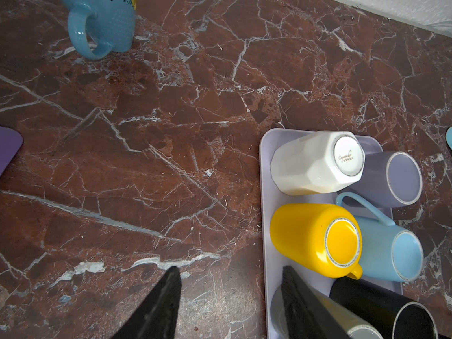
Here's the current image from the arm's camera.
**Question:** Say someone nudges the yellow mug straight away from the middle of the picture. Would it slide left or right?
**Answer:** right

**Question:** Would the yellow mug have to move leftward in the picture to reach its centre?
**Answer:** yes

